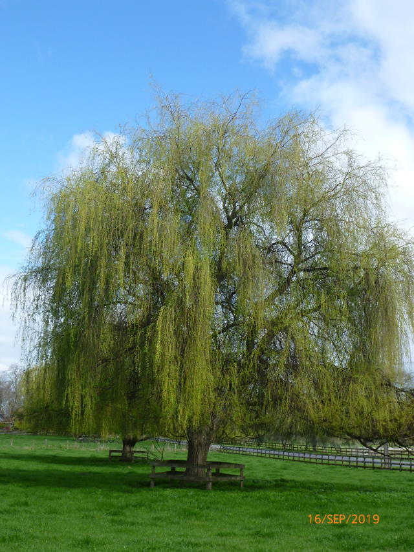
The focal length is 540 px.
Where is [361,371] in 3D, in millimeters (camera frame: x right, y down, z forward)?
(3783, 2347, 13219)

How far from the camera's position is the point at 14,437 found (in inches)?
2168

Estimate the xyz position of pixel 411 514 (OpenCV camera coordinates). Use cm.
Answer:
(427, 497, 1125)

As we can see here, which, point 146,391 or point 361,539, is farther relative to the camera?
point 146,391

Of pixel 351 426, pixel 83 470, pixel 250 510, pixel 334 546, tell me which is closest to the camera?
pixel 334 546

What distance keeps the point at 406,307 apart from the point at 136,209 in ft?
23.3

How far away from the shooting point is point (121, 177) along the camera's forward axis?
13.8 meters

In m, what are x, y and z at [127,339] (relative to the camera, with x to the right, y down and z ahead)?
(-1.93, 1.54, 13.13)

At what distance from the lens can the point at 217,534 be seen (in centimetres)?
904

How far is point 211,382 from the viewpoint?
12516mm

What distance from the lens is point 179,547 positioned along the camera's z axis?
312 inches

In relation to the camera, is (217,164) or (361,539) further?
(217,164)

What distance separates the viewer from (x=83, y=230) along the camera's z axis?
12688 millimetres

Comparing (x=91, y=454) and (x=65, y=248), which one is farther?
(x=91, y=454)

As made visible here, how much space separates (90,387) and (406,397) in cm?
829

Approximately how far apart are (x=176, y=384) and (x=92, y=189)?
5168 mm

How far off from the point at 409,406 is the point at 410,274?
373 cm

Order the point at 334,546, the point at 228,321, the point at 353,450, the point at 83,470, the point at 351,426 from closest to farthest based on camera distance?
the point at 334,546 → the point at 228,321 → the point at 351,426 → the point at 83,470 → the point at 353,450

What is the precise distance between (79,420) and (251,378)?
4.35 metres

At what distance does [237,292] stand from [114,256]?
3.14 meters

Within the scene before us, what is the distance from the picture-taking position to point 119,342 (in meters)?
13.1

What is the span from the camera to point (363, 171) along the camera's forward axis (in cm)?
1443

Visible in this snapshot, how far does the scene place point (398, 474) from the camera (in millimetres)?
27391
